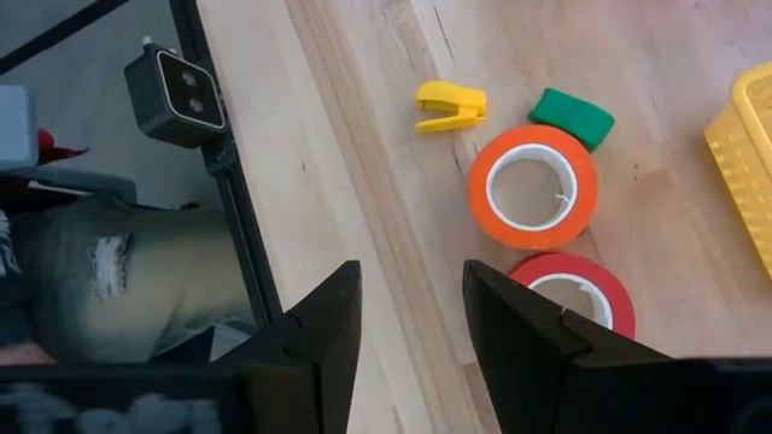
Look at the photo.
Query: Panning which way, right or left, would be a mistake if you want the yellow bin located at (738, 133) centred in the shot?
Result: left
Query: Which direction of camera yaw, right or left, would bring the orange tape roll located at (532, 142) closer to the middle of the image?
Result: right
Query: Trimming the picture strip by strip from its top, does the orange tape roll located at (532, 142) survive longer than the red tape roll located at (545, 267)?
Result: no
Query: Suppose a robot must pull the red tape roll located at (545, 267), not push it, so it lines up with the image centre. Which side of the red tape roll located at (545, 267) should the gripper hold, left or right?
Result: left
